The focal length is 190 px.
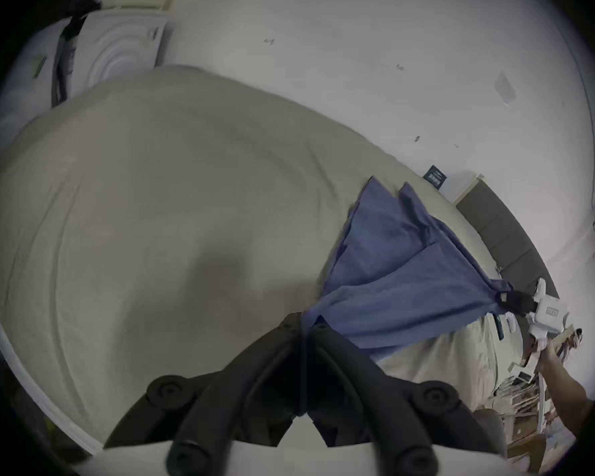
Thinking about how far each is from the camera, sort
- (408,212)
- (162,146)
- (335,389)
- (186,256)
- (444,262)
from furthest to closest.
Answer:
(408,212) → (444,262) → (162,146) → (186,256) → (335,389)

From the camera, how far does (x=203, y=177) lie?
211mm

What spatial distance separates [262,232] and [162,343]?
0.144m

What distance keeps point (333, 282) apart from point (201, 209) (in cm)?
16.1

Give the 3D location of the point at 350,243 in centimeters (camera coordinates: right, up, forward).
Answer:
(7.1, -0.7, 24.6)

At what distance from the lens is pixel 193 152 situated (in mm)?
229

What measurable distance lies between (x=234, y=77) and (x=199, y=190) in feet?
3.334

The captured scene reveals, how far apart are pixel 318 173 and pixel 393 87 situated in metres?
0.917

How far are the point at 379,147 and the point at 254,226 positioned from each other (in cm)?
108.1

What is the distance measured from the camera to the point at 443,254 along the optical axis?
31.7cm

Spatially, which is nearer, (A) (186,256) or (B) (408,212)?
(A) (186,256)

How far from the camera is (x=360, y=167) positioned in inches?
19.01

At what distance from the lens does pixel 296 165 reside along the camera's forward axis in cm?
31.7

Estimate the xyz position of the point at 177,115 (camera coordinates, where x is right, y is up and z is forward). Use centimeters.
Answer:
(-23.7, 23.6, 27.4)

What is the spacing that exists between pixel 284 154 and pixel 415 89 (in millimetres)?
1007

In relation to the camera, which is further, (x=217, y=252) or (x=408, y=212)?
(x=408, y=212)

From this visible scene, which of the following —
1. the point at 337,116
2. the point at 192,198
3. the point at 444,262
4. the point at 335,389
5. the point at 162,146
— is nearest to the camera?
the point at 335,389

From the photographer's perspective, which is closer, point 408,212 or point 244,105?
point 408,212

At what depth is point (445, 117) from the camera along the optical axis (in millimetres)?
756

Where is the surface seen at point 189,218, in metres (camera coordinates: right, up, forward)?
(-0.109, 0.020, 0.173)

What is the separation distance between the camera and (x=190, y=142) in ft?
0.788

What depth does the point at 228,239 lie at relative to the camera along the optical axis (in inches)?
7.06

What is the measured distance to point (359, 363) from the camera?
0.063m
